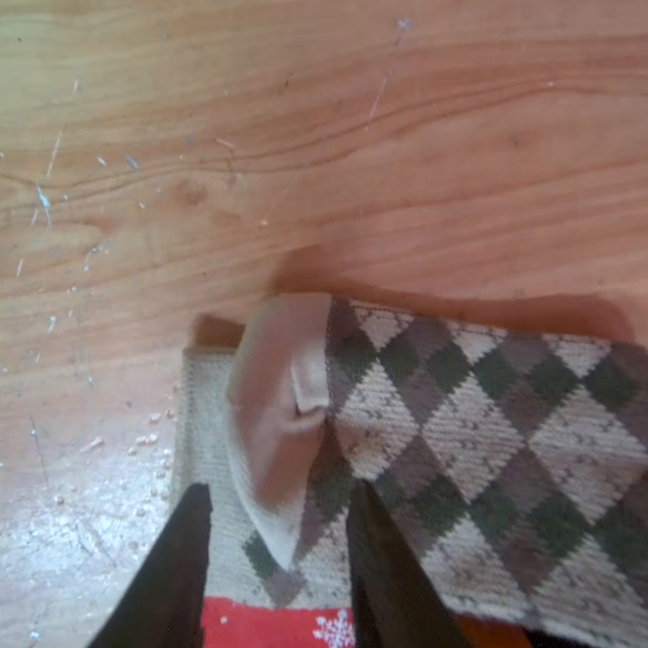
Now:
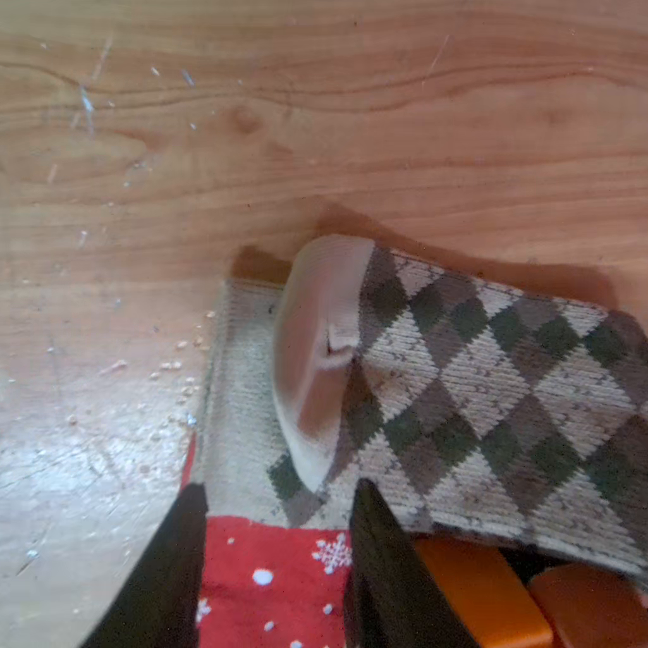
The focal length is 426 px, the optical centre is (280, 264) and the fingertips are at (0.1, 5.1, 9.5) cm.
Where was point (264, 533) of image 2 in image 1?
[255, 613]
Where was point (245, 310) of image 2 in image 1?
[206, 379]
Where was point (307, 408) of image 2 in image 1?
[269, 480]
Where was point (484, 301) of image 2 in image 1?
[463, 346]
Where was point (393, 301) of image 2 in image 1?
[360, 355]
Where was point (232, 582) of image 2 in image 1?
out of view
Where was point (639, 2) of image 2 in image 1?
[596, 5]
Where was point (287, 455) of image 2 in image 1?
[257, 531]
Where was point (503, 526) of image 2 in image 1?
[502, 608]
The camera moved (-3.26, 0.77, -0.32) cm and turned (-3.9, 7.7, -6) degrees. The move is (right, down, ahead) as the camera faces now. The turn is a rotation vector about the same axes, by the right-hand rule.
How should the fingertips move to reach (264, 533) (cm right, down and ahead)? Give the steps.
Same point in image 1: (255, 613)
Lens distortion: small
With the camera's turn undone = (255, 613) rotated by (3.9, -7.7, 6) degrees = (165, 567)
Shift in x = 165 - 264 = -99 px
Pixels from centre = 165 - 280 = -115 px
Depth = (focal length · move right - pixels from centre · move ahead) / shift = (426 · (-3.26) - (-115) · (-0.32)) / (-99) = (-1388.76 - 36.8) / (-99) = -1425.56 / (-99) = 14.4 cm
Right of the camera ≈ -0.5 cm
Down from the camera ≈ 8.5 cm
Offset = (right, down, depth) - fingertips = (-0.5, 8.5, 14.4) - (0.1, 5.1, 9.5) = (-0.6, 3.4, 4.9) cm
Is that point where the fingertips would close? no
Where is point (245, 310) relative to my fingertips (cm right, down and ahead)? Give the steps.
Same point in image 1: (206, 379)
Lens distortion: small
With the camera's turn undone = (206, 379) rotated by (3.9, -7.7, 6) degrees = (136, 340)
Shift in x = 136 - 245 = -109 px
Pixels from centre = 136 - 280 = -144 px
Depth = (focal length · move right - pixels from centre · move ahead) / shift = (426 · (-3.26) - (-144) · (-0.32)) / (-109) = (-1388.76 - 46.08) / (-109) = -1434.84 / (-109) = 13.2 cm
Right of the camera = (x - centre x) · depth / focal length = (245 - 280) · 13.2 / 426 = -1.1 cm
Down from the camera = (y - centre y) · depth / focal length = (310 - 264) · 13.2 / 426 = 1.4 cm
Offset = (right, down, depth) - fingertips = (-1.1, 1.4, 13.2) - (0.1, 5.1, 9.5) = (-1.2, -3.7, 3.7) cm
Is that point where the fingertips would close? no
